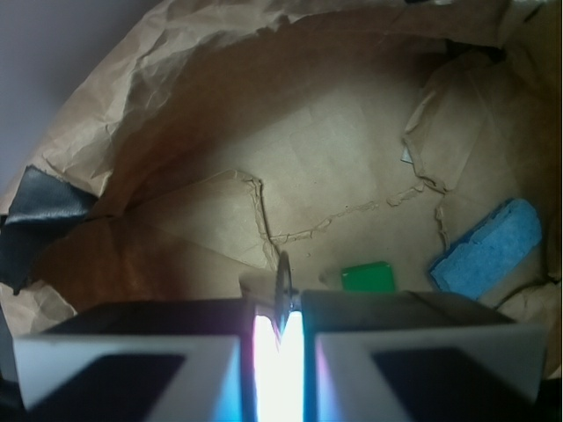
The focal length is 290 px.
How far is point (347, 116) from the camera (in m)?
0.175
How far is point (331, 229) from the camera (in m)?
0.184
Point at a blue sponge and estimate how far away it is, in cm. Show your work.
Pixel: (481, 258)
Opposite edges: (472, 230), (507, 273)
Size in the image = sqrt((507 - 472)^2 + (273 - 230)^2) = 55 px
Physical size: about 3.0 cm
Depth = focal length * physical size / size in the image = 290 * 3.0 / 55 = 15.8 cm
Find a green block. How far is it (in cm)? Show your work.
Pixel: (370, 277)
Opposite edges: (341, 277), (392, 277)
Size in the image = 392 - 341 = 51 px
Physical size: about 3.1 cm
Depth = focal length * physical size / size in the image = 290 * 3.1 / 51 = 17.6 cm
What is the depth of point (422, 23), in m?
0.101
